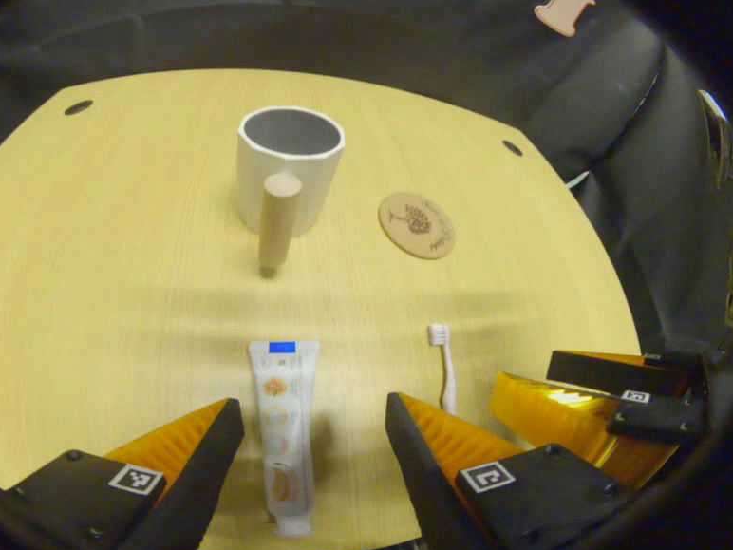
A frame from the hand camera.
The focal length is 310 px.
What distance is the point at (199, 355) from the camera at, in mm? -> 186
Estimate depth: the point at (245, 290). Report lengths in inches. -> 8.9
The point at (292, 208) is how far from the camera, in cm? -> 17.7
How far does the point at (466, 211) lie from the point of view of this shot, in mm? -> 384
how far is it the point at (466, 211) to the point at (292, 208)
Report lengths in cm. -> 27.9
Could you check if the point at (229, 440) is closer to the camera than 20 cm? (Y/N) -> Y
